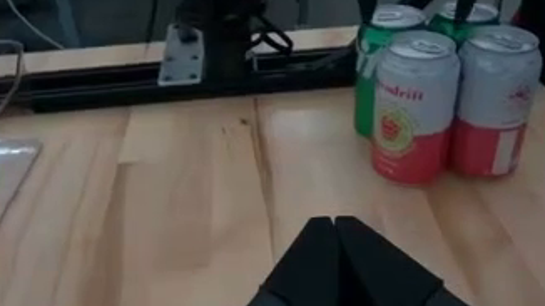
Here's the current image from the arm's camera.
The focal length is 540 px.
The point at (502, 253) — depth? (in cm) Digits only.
40.8
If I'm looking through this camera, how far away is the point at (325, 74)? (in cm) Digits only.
63.8
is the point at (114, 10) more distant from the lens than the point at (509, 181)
Yes.
